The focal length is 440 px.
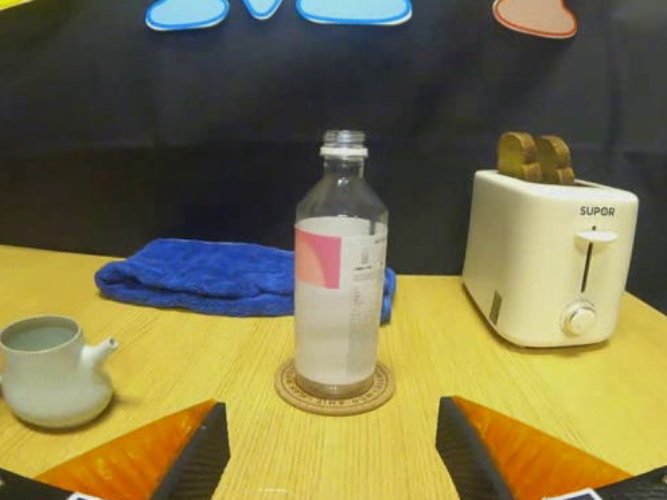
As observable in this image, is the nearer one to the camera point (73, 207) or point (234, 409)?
point (234, 409)

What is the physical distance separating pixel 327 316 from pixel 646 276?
0.574 metres

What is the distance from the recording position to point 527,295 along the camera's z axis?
31.2cm

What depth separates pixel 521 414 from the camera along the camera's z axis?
0.240 metres

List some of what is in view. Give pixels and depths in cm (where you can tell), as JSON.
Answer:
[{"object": "white toaster", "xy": [549, 257], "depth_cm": 29.8}, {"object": "white teapot", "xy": [45, 372], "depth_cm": 18.2}, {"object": "round coaster", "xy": [332, 393], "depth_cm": 25.5}, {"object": "blue towel", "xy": [207, 277], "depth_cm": 40.0}, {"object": "clear water bottle", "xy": [340, 282]}]

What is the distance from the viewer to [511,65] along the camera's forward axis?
1.557 feet

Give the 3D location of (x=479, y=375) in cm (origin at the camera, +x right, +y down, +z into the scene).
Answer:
(10.8, 10.7, 29.2)

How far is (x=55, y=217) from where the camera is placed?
0.513 meters

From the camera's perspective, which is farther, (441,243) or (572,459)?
(441,243)

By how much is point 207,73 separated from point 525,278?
0.428m

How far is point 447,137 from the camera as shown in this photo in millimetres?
495

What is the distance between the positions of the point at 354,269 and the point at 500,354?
0.591 ft

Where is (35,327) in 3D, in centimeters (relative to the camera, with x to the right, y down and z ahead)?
(-18.5, 5.8, 21.4)

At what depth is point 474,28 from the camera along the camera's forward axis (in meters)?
0.460

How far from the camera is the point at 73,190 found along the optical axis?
1.634 feet

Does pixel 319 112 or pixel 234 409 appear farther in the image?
pixel 319 112

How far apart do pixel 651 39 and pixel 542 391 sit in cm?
64.1

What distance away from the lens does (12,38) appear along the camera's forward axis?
0.413 metres
